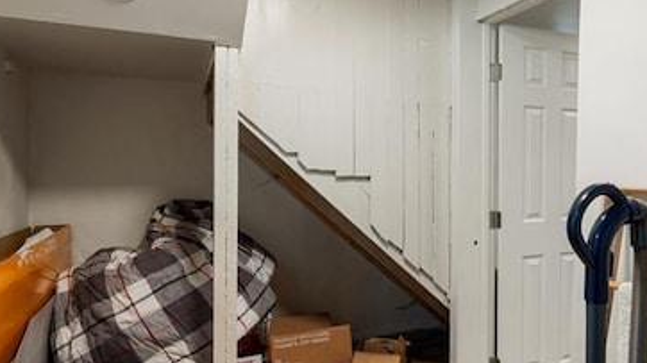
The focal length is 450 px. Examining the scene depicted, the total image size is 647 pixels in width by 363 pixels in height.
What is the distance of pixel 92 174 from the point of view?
2.60 metres

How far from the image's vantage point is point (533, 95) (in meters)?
2.31

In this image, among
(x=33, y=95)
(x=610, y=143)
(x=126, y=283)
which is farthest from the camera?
(x=33, y=95)

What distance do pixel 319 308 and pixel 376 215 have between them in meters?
0.97

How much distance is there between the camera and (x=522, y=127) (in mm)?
2298

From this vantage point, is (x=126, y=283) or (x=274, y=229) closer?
(x=126, y=283)

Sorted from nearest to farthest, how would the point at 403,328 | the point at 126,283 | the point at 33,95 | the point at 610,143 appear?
the point at 610,143 → the point at 126,283 → the point at 33,95 → the point at 403,328

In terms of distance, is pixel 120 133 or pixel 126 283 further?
pixel 120 133

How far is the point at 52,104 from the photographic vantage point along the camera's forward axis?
8.36 ft

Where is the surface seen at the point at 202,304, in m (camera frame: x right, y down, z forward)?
(-0.51, 0.55, 2.18)

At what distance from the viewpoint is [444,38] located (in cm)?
236

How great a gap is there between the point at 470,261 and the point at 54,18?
2.01 m

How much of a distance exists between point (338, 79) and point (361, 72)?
13 centimetres

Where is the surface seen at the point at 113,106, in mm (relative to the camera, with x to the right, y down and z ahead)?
(-1052, -396, 2604)

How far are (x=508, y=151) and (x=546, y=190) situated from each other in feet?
1.08

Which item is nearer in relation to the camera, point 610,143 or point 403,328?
point 610,143

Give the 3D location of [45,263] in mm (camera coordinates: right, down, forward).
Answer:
(-1112, 338, 2138)

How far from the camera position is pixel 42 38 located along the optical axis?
1.88 m

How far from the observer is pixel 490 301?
234 centimetres

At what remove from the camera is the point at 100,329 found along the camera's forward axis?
209 cm

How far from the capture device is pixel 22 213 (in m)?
2.44

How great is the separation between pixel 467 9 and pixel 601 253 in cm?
189

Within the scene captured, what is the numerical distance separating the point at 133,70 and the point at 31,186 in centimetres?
76
